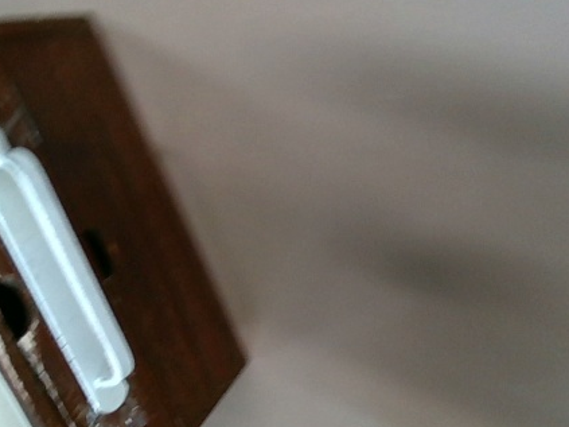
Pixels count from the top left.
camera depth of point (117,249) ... 404 mm.
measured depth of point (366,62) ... 363 mm.
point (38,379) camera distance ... 324 mm.
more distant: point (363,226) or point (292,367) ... Point (292,367).
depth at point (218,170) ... 445 mm.
